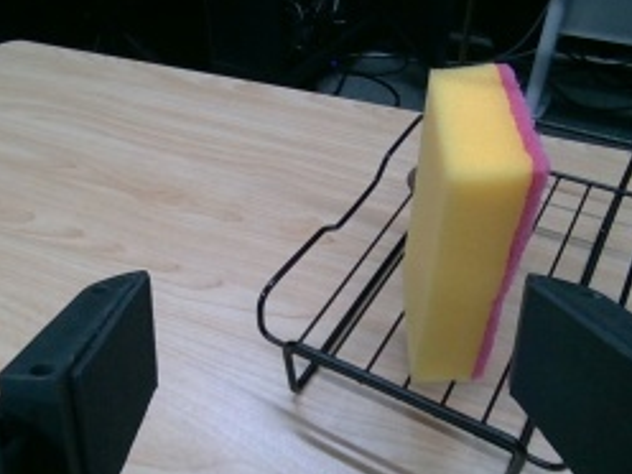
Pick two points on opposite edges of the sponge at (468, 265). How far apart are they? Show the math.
Actual size ≈ 12.3 cm
Opposite edges: (453, 378), (496, 65)
Size in pixels = √((496 − 453)² + (378 − 65)²) = 316 px
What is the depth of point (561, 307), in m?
0.086
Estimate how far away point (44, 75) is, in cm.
57.2
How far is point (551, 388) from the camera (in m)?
0.088
